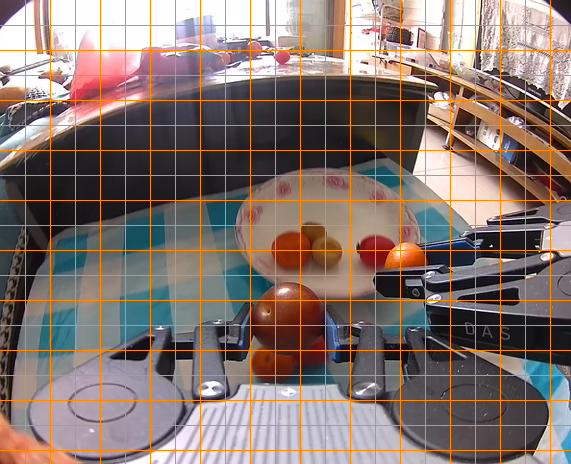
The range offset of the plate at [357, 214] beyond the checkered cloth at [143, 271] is 2 inches.
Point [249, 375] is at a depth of 7 inches.
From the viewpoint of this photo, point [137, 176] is 11 inches away.
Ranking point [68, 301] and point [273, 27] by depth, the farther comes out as point [273, 27].
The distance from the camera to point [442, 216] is 12 inches.
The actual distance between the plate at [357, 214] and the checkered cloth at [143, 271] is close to 10 inches.
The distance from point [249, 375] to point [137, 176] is 10 inches.
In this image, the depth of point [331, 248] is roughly 9 inches.
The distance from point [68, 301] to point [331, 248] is 11 inches.
